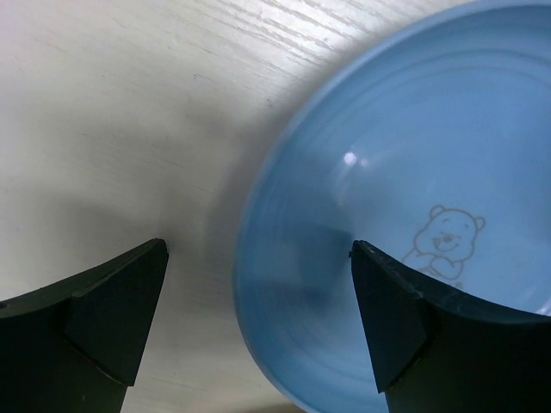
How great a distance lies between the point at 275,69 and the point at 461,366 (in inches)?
4.37

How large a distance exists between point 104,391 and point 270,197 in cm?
8.5

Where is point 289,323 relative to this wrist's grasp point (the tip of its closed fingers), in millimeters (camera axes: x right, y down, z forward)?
(15, 39, 15)

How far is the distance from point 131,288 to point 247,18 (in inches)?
4.10

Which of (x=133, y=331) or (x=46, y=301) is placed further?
(x=133, y=331)

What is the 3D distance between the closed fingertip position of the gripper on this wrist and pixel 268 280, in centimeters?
1.6

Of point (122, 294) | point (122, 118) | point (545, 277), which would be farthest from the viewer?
point (545, 277)

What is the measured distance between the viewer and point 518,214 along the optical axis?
6.40 inches

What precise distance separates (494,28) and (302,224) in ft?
0.330

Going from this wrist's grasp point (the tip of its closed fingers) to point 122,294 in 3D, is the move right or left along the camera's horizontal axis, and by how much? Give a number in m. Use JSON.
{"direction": "left", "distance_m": 0.042}

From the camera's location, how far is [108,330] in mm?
99

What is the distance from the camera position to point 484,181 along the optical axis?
0.154 meters

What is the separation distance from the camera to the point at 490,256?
170 mm

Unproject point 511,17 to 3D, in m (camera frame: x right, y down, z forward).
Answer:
(0.082, -0.065, 0.113)

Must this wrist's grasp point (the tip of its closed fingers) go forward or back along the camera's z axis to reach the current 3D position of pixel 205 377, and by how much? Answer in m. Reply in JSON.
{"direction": "forward", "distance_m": 0.031}

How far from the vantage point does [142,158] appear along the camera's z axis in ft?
0.445

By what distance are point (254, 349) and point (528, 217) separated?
5.76 inches

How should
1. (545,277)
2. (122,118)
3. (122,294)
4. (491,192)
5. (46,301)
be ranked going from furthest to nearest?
(545,277) → (491,192) → (122,118) → (122,294) → (46,301)

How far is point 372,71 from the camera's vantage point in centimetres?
12.4

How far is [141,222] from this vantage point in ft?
0.477

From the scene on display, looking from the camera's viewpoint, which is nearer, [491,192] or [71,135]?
[71,135]

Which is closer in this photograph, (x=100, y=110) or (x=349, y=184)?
(x=100, y=110)

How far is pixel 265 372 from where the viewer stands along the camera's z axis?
0.498 feet

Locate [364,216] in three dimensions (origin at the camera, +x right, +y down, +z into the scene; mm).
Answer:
(44, 3, 155)

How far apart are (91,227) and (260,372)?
116mm

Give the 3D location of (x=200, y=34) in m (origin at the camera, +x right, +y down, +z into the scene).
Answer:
(-0.025, -0.063, 0.122)

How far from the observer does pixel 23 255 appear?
0.146 metres
